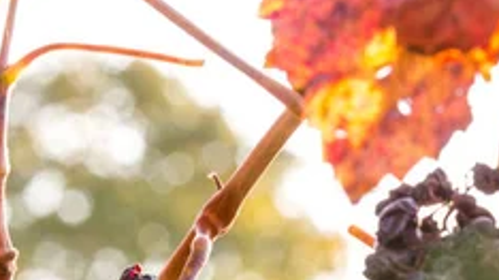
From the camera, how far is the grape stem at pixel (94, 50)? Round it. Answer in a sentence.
The depth of the grape stem at pixel (94, 50) is 76 centimeters.

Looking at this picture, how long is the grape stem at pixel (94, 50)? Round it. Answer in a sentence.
A ruler laid along the grape stem at pixel (94, 50) would read about 7 centimeters.

